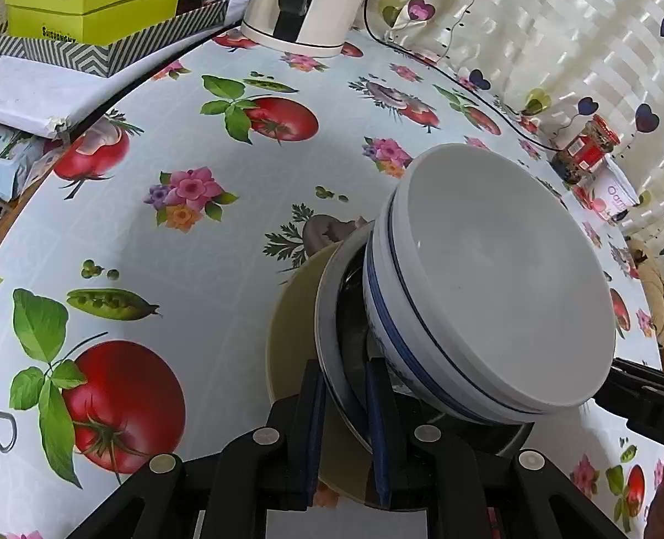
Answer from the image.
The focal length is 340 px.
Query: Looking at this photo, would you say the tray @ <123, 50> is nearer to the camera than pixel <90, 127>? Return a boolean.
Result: false
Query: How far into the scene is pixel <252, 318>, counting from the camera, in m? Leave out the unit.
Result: 0.179
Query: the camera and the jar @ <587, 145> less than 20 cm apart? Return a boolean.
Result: false
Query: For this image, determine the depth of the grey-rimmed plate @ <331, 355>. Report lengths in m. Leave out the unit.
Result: 0.116
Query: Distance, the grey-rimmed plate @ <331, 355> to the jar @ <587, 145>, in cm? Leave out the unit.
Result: 57.1
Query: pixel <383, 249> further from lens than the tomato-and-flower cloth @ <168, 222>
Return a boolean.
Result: false
